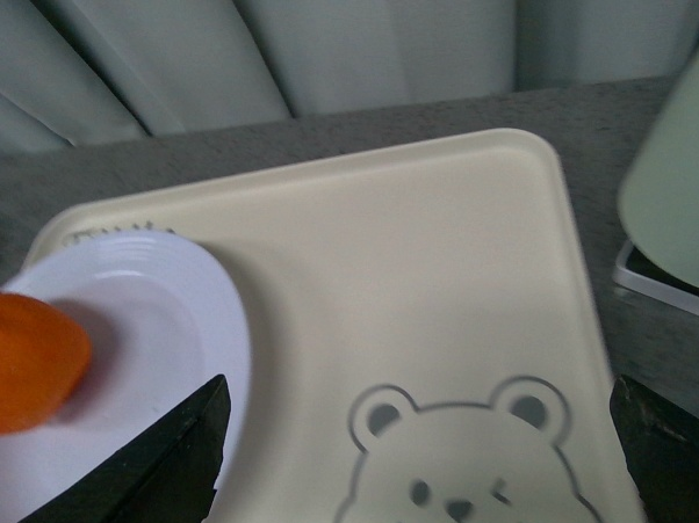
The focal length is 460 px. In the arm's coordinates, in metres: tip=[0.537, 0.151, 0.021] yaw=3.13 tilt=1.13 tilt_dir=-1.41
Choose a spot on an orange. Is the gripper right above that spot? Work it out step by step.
Orange: pixel (44, 347)
Going straight down, the gripper lands at: (487, 484)
Error right in the picture ≈ -0.210 m
Error up in the picture ≈ 0.065 m
Picture right, in the arm's axes = (cos(yaw), sin(yaw)) = (cos(3.13), sin(3.13)) = (-1.000, 0.012)
Picture up, in the arm's axes = (-sin(yaw), cos(yaw)) = (-0.012, -1.000)
Move = error right × picture right + error up × picture up = -0.210 × (-1.000, 0.012) + 0.065 × (-0.012, -1.000) = (0.209, -0.068) m
Goal = tip + move = (0.537, 0.151) + (0.209, -0.068) = (0.746, 0.083) m
Distance to move = √(0.209² + (-0.068)²) = 0.220 m
Lined up (within 0.02 m)? 0.220 ≥ 0.02, so no
